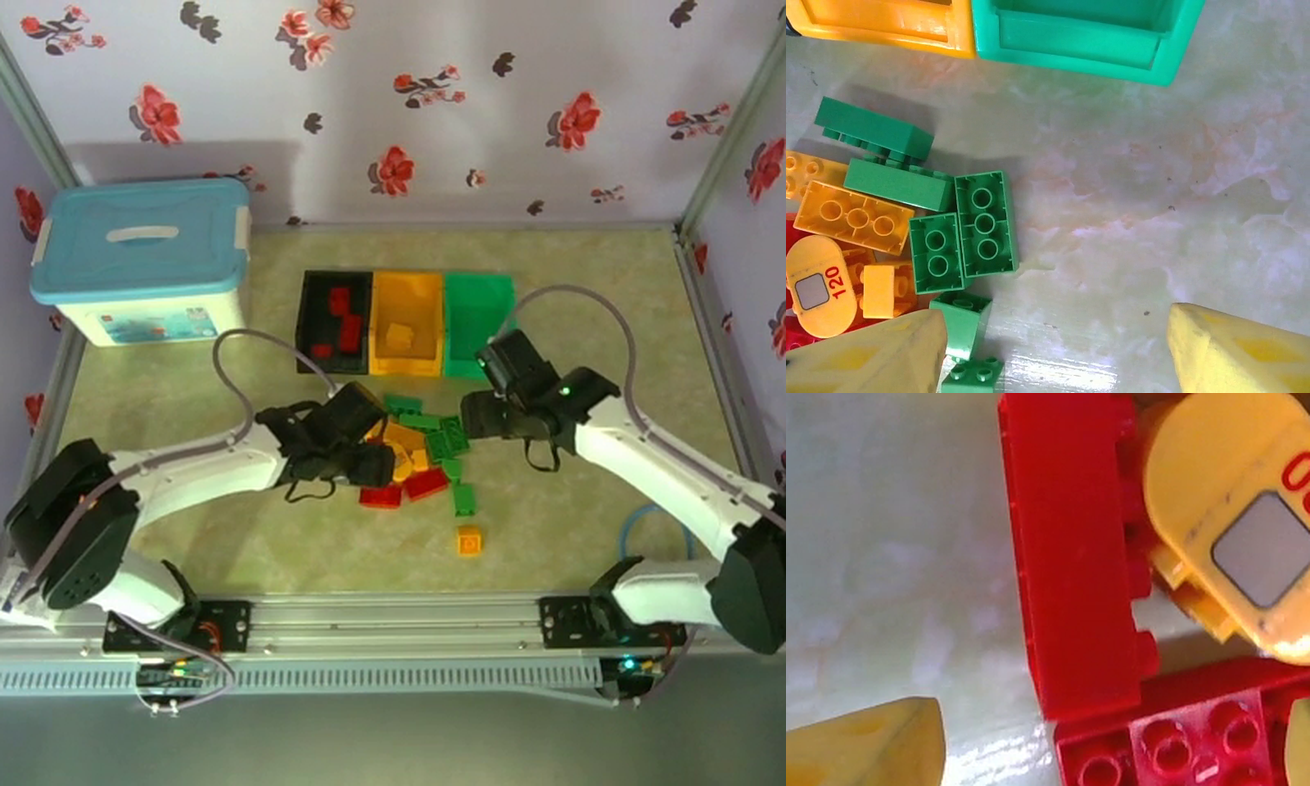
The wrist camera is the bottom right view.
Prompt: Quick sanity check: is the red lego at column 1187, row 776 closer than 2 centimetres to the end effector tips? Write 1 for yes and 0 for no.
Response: 0

